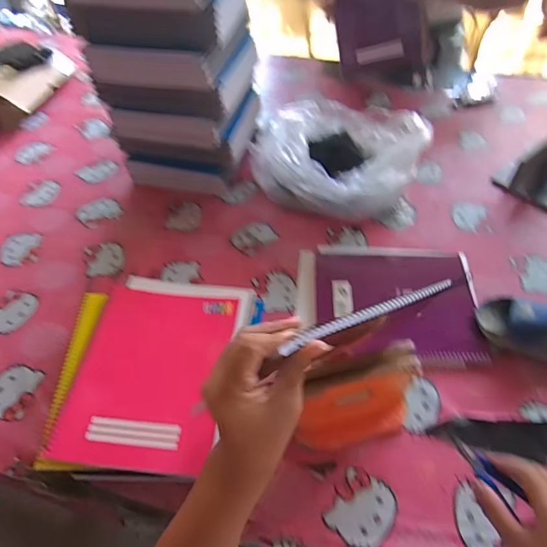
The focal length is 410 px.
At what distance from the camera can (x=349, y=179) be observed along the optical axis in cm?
73.6

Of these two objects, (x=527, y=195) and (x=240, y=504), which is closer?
(x=240, y=504)

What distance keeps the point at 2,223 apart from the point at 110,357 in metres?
0.443

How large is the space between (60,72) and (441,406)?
4.020ft

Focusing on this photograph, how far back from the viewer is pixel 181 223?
78.9 cm

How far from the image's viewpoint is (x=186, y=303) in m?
0.615

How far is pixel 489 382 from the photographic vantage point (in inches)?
22.46

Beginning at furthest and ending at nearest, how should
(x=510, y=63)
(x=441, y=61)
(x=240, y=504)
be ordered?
1. (x=510, y=63)
2. (x=441, y=61)
3. (x=240, y=504)

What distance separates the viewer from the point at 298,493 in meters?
0.487

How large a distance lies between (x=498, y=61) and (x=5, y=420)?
2055 mm

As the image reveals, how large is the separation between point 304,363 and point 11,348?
541 mm

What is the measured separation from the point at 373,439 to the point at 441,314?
8.66 inches

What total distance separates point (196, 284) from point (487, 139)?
2.426ft

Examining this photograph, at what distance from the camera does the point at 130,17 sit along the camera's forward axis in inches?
25.38

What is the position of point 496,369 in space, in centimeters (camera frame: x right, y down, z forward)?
(31.6, 13.6, 57.6)

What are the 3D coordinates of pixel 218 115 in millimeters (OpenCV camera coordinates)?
(-96, -276, 710)

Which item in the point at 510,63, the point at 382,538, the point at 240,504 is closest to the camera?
the point at 240,504

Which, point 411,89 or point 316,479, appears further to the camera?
point 411,89

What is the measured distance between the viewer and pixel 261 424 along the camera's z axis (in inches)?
11.32

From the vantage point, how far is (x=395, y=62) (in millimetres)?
1030

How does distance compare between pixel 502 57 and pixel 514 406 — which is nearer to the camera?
pixel 514 406

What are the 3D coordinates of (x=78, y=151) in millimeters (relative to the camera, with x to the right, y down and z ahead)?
(-448, -280, 937)

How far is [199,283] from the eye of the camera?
695 millimetres
